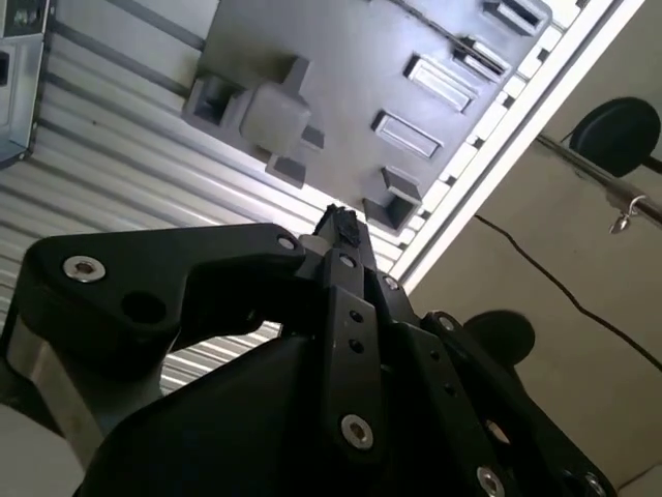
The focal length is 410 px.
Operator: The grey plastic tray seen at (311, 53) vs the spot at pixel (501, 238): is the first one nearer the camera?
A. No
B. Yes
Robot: B
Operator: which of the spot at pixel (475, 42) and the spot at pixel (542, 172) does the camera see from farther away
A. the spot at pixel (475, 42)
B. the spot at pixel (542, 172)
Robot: B
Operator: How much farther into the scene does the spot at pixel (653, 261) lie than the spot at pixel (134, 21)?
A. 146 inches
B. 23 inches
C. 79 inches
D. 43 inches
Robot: D
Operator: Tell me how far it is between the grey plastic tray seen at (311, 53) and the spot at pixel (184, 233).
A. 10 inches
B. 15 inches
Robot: A
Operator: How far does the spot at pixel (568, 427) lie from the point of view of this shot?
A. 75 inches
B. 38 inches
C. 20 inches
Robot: A
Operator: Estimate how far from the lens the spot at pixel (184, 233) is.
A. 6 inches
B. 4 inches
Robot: B
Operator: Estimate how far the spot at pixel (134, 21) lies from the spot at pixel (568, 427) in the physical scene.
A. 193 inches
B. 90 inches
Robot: B
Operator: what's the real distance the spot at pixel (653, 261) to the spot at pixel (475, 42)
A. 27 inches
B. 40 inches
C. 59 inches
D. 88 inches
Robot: C
